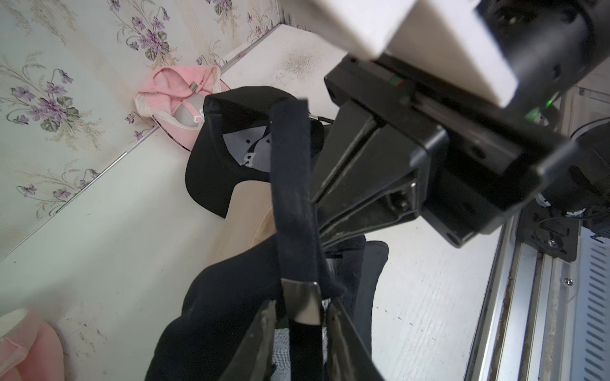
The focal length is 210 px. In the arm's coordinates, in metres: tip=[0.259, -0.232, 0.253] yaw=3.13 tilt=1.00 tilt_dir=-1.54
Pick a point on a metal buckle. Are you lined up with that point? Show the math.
Metal buckle: pixel (301, 302)
Spot straight below the gripper: (301, 308)
Offset right in the picture ≈ 0.001 m
Offset up in the picture ≈ 0.001 m
Picture right, in the arm's axes = (cos(yaw), sin(yaw)) = (cos(3.13), sin(3.13)) = (-1.000, 0.012)
Picture up, in the arm's axes = (-sin(yaw), cos(yaw)) = (-0.012, -1.000)
Move = offset right · picture right + offset up · picture up = 0.001 · (-1.000, 0.012) + 0.001 · (-0.012, -1.000) = (-0.001, -0.001) m
Target = tip + move = (0.259, -0.232) + (-0.001, -0.001) = (0.258, -0.233) m
Distance to move = √((-0.001)² + (-0.001)²) = 0.001 m
Lined up (within 0.02 m)? 0.001 < 0.02, so yes
